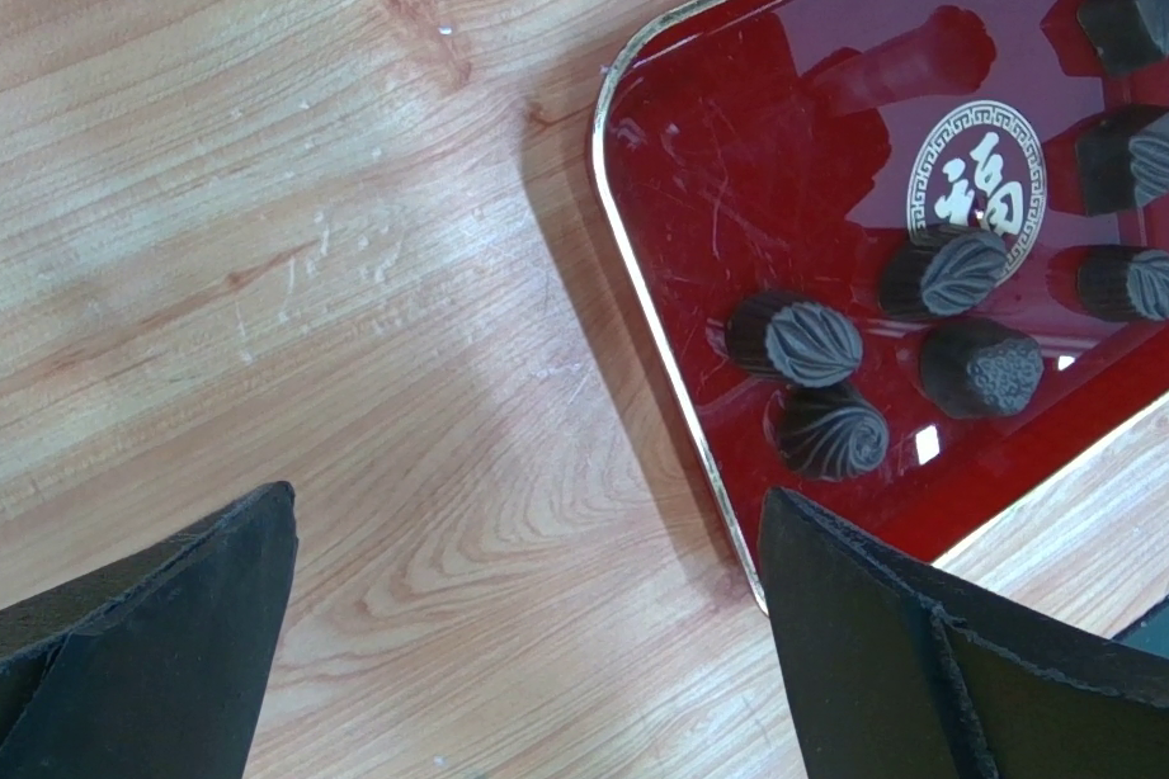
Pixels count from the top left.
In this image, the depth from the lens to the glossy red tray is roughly 21.9 centimeters.
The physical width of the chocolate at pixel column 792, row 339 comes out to 2.1 centimeters.
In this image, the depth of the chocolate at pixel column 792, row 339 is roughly 20.7 centimeters.
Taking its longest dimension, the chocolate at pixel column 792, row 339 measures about 3.6 centimeters.
